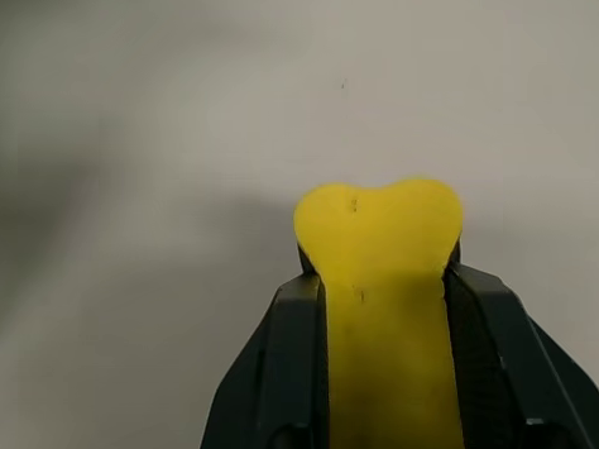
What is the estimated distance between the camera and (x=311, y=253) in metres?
0.098

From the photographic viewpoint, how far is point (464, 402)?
7.9 centimetres

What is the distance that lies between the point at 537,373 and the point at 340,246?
0.147 ft

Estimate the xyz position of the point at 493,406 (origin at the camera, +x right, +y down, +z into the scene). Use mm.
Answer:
(27, 25, 66)

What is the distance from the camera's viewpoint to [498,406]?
6.4 cm

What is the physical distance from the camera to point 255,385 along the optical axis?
0.068 meters

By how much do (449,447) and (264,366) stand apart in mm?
37

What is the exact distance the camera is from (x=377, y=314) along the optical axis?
9.0 cm

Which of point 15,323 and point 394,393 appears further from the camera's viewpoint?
point 15,323

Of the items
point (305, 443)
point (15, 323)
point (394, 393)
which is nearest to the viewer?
point (305, 443)

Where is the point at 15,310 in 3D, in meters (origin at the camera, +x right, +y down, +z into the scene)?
(-0.070, 0.021, 0.127)

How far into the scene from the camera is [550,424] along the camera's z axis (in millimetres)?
58

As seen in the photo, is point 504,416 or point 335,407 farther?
point 335,407

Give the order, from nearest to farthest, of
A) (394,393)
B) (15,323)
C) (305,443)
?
1. (305,443)
2. (394,393)
3. (15,323)

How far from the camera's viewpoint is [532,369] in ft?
0.208

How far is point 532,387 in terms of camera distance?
6.1cm

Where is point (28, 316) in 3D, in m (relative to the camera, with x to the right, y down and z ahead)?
(-0.067, 0.023, 0.126)

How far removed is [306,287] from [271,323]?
0.045 ft

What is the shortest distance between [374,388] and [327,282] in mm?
21

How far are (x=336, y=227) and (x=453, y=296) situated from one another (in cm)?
2.7

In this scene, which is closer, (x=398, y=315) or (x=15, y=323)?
(x=398, y=315)

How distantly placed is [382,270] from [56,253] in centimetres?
9.0

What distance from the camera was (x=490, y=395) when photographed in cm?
6.7
